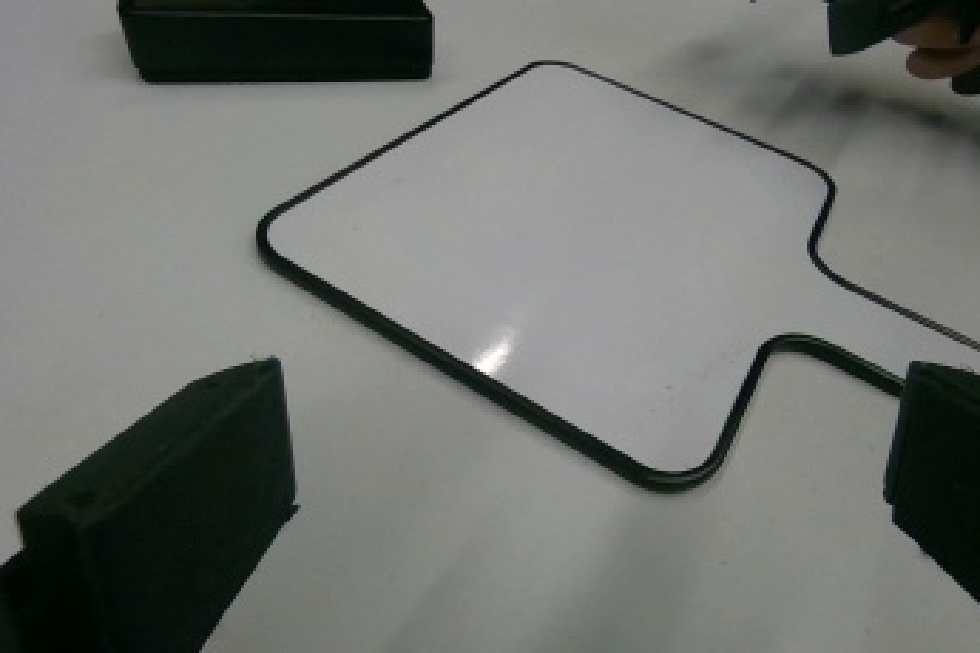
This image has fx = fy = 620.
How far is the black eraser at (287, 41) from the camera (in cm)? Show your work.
Physical size ~ 12.1 cm
Edge pixels: (126, 41), (430, 41)
Size in pixels = 430 - 126 = 304 px
Distance = focal length * physical size / size in pixels = 620 * 12.1 / 304 = 24.7 cm
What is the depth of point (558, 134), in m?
0.27
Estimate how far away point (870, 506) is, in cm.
16.8
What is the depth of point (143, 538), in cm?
6.1
